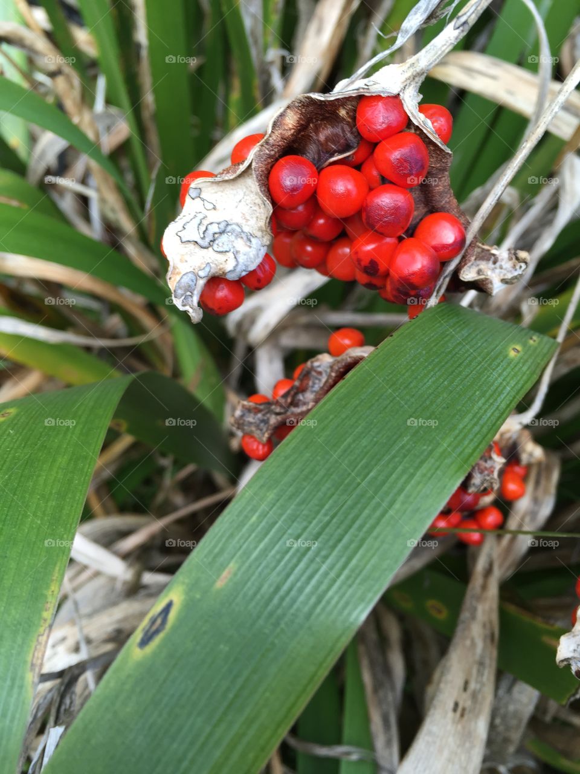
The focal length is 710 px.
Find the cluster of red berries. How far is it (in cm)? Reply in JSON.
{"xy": [367, 209], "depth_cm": 10.7}
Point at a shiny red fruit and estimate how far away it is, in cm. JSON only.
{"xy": [403, 159], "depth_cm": 10.1}
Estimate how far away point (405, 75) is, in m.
0.103
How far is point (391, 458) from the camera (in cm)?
9.3
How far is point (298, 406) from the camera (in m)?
0.126
